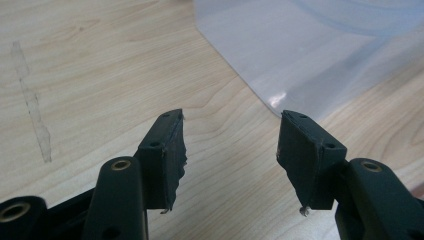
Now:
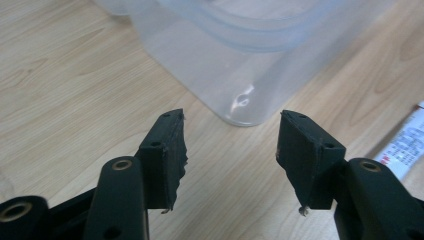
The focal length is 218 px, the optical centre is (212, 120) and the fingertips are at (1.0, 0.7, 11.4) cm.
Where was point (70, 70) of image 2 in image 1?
[121, 35]
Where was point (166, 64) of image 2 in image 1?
[217, 46]
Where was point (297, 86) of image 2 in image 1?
[355, 92]
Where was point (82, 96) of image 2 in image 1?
[129, 61]
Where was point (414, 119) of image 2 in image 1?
out of view
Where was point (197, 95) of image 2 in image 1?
[247, 82]
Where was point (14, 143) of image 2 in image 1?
[55, 95]
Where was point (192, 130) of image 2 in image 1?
[238, 116]
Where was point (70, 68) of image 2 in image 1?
[121, 33]
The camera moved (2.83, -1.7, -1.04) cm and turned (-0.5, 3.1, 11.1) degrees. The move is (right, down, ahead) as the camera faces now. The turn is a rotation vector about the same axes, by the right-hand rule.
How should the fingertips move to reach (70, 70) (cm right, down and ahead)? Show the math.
Match in image 1: (121, 35)
Lens distortion: small
Corrected for the turn = (121, 35) rotated by (0.5, -3.1, -11.1) degrees = (91, 51)
Disparity in x = 91 - 70 = 21 px
Pixels from centre = 91 - 212 = -121 px
Depth = (focal length × move right - pixels from centre × move ahead) / disparity = (218 × 2.83 - (-121) × (-1.04)) / 21 = (616.94 - 125.84) / 21 = 491.1 / 21 = 23.4 cm
Right of the camera ≈ -15.4 cm
Down from the camera ≈ -5.4 cm
From the fingertips = (right, down, depth) - fingertips = (-15.4, -5.4, 23.4) - (1.0, 0.7, 11.4) = (-16.4, -6.1, 12.0) cm
Would the fingertips close on that exact spot? no
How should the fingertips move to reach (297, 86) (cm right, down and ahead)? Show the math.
Match in image 1: (355, 92)
Lens distortion: small
Corrected for the turn = (355, 92) rotated by (0.5, -3.1, -11.1) degrees = (331, 66)
Disparity in x = 331 - 297 = 34 px
Pixels from centre = 331 - 212 = 119 px
Depth = (focal length × move right - pixels from centre × move ahead) / disparity = (218 × 2.83 - 119 × (-1.04)) / 34 = (616.94 - (-123.76)) / 34 = 740.7 / 34 = 21.8 cm
Right of the camera = (x - centre x) × depth / focal length = (297 - 212) × 21.8 / 218 = 8.5 cm
Down from the camera = (y - centre y) × depth / focal length = (86 - 120) × 21.8 / 218 = -3.4 cm
From the fingertips = (right, down, depth) - fingertips = (8.5, -3.4, 21.8) - (1.0, 0.7, 11.4) = (7.5, -4.1, 10.4) cm
Would the fingertips close on that exact spot? no
